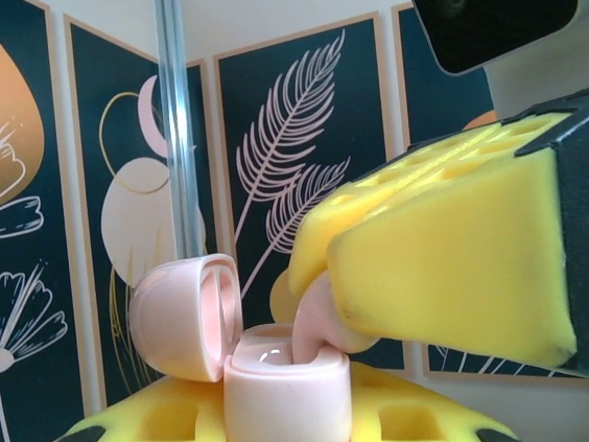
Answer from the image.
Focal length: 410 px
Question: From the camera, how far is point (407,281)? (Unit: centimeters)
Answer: Somewhere near 6.5 centimeters.

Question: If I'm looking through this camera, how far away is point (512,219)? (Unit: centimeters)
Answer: 6.3 centimeters or so.

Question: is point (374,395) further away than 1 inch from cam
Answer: Yes.

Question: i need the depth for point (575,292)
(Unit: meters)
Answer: The depth is 0.063 meters.

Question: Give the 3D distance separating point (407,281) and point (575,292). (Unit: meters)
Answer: Looks like 0.025 meters.

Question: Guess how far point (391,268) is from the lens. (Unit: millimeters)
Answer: 65 millimeters, roughly.

